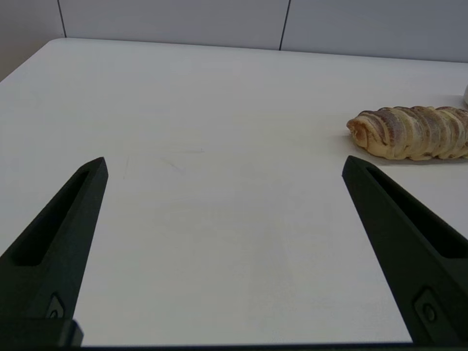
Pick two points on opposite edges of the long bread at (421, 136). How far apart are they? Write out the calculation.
True size ≈ 5.9 cm
Edge pixels: (421, 106), (421, 160)
Apparent size = 160 - 106 = 54 px
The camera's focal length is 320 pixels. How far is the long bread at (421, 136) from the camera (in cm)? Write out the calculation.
Distance = focal length × true size / apparent size = 320 × 5.9 / 54 = 35.0 cm
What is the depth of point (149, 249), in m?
0.24
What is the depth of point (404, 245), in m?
0.09
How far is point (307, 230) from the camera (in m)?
0.26
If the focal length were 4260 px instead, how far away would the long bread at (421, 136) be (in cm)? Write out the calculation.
Distance = focal length × true size / apparent size = 4260 × 5.9 / 54 = 465.4 cm
